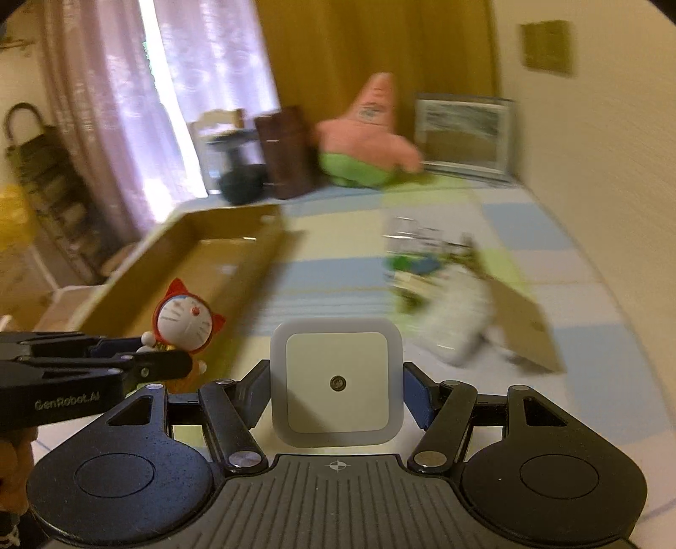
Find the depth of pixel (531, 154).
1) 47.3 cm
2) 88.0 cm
1
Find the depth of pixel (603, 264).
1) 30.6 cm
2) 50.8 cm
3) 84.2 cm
1
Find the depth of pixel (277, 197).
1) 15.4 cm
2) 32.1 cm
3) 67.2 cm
3
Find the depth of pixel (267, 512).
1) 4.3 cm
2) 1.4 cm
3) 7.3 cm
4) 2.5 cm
1
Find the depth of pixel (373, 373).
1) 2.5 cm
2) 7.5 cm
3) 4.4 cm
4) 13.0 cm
4
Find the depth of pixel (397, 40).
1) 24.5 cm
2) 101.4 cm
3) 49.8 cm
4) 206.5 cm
3
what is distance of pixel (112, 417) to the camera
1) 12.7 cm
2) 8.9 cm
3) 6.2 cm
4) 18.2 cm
3
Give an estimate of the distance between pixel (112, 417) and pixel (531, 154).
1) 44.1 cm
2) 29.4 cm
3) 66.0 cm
3
